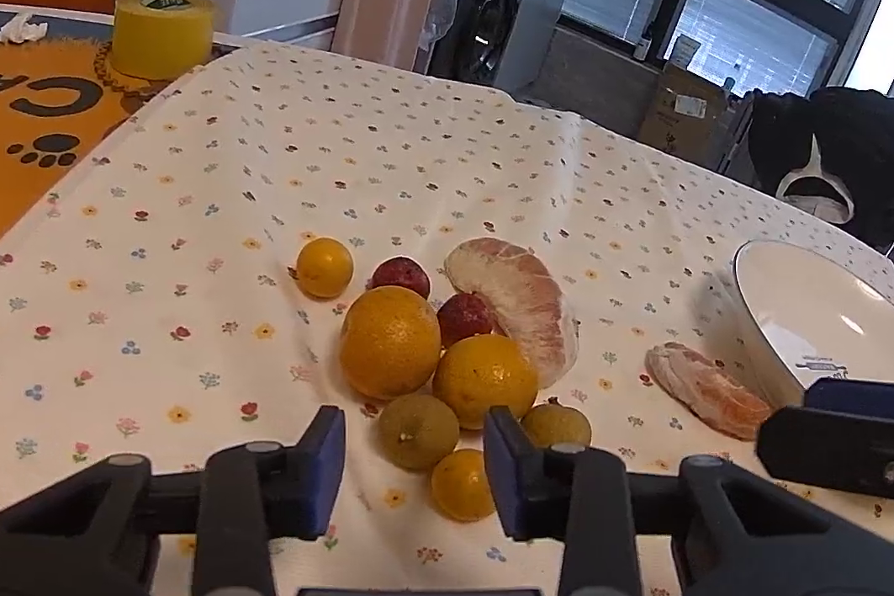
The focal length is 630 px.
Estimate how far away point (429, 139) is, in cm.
43.2
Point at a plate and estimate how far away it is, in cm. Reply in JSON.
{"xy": [813, 322], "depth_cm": 36.0}
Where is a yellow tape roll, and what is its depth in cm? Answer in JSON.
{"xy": [164, 30], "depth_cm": 39.4}
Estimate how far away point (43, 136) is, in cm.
32.1
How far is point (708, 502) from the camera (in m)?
0.080
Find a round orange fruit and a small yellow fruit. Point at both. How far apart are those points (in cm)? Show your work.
Round orange fruit: pixel (388, 334), depth ≈ 22.1 cm
Small yellow fruit: pixel (323, 262), depth ≈ 26.5 cm
Difference across the image ≈ 4.0 cm
Depth difference = 26.5 − 22.1 = 4.4 cm
Distance = √(difference across the image² + depth difference²) = √(4.0² + 4.4²) = 5.9 cm
